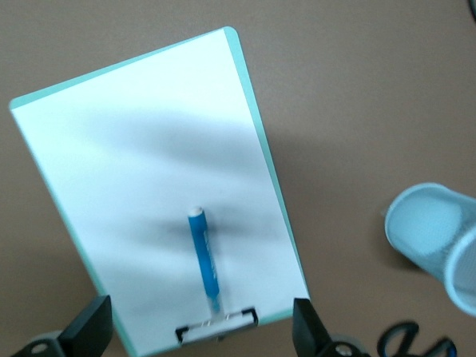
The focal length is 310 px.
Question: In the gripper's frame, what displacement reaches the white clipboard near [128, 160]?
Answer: 0.084 metres to the left, 0.075 metres up, 0.150 metres forward

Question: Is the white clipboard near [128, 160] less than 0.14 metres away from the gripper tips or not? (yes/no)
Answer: no

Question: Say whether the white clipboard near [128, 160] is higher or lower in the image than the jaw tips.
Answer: higher

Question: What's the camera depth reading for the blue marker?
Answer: about 0.320 metres

